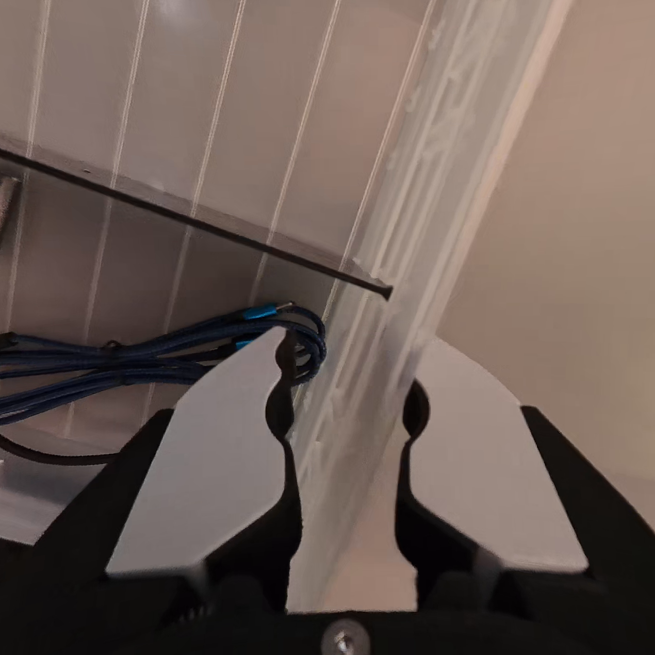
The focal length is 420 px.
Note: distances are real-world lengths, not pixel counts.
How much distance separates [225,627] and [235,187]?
0.170 meters

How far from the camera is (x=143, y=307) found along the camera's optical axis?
199 millimetres

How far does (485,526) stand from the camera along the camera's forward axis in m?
0.065

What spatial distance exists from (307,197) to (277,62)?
52 mm

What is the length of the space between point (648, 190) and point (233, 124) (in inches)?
7.25

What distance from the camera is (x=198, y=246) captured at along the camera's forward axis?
19.3cm

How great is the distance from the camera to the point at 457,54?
0.135m

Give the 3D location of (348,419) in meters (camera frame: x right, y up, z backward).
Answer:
(0.007, -0.031, -0.133)

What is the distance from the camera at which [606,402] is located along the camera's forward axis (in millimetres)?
205

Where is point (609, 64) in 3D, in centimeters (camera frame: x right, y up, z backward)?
(11.7, 10.8, -17.3)

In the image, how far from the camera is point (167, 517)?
0.070m

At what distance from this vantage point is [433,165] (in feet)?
0.410

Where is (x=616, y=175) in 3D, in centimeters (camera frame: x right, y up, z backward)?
(12.8, 6.6, -18.2)

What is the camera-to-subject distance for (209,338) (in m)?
0.189

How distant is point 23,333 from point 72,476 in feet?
0.239

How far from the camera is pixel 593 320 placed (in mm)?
196
